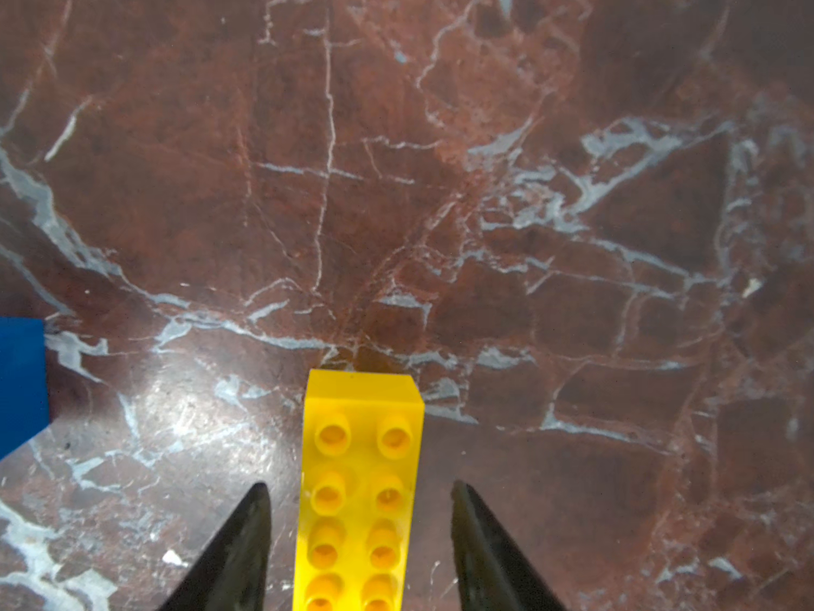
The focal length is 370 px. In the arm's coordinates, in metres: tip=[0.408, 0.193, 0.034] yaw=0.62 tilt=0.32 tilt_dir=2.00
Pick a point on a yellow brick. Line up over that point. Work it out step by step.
Yellow brick: at (365, 411)
Going straight down, the gripper lands at: (361, 490)
Offset right in the image: about 0.002 m
Offset up in the image: about 0.021 m
Image right, in the arm's axes = (cos(yaw), sin(yaw)) = (cos(0.62), sin(0.62)) = (0.814, 0.581)
Image up, in the arm's axes = (-sin(yaw), cos(yaw)) = (-0.581, 0.814)
Move = offset right * image right + offset up * image up = 0.002 * (0.814, 0.581) + 0.021 * (-0.581, 0.814) = (-0.011, 0.018) m
New position = tip + move = (0.408, 0.193) + (-0.011, 0.018) = (0.397, 0.211) m
Distance to move = sqrt((-0.011)^2 + 0.018^2) = 0.021 m
Lined up before moving (within 0.02 m)? 0.021 >= 0.02, so no
